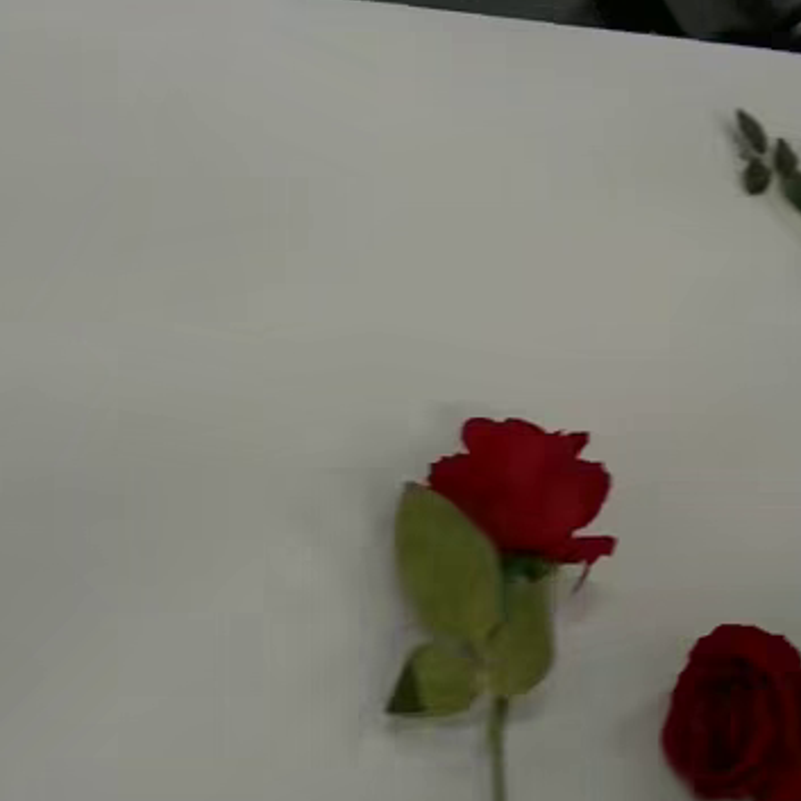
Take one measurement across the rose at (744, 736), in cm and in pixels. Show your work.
Physical size: about 8.1 cm
Opposite edges: (722, 797), (781, 638)
Size in the image = sqrt((781 - 722)^2 + (797 - 638)^2) = 170 px
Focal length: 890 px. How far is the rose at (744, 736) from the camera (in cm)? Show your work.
Distance = focal length * physical size / size in the image = 890 * 8.1 / 170 = 42.4 cm
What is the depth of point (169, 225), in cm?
42.3
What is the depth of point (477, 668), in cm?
37.7
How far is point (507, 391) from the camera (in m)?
0.496
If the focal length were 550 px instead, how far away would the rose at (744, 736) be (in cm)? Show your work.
Distance = focal length * physical size / size in the image = 550 * 8.1 / 170 = 26.2 cm
